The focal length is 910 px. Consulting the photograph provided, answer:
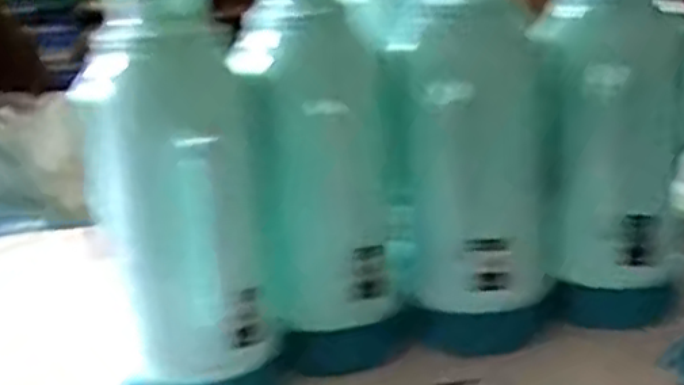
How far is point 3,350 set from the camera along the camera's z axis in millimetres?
1007

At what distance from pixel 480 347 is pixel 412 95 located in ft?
0.93

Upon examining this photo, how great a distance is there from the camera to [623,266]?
3.167 feet

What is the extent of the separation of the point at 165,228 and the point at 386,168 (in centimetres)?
31.1

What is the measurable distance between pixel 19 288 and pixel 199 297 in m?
0.41

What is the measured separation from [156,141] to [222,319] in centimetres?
16.4

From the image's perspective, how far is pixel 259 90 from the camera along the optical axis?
0.85 m

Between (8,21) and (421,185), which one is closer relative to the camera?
(421,185)

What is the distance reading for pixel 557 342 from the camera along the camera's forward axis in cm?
95.9

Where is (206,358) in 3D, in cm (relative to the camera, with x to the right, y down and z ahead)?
(-12.0, 14.8, 80.7)

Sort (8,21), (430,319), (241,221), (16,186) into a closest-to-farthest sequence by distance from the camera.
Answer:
(241,221) → (430,319) → (16,186) → (8,21)

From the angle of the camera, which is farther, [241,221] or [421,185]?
[421,185]

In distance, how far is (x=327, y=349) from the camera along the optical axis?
3.229ft

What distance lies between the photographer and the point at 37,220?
1518 millimetres

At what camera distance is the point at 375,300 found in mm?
971

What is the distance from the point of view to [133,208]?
2.630 feet

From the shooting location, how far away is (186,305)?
80.2 centimetres

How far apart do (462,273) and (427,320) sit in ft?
0.25

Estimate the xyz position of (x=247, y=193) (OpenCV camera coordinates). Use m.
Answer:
(-0.089, 0.001, 0.856)

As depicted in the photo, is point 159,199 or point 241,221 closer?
point 159,199

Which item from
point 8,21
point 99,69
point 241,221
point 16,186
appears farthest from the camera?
point 8,21

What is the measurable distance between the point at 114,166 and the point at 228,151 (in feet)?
0.33

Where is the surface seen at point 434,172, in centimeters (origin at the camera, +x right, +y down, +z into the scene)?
(10.1, -2.1, 99.9)
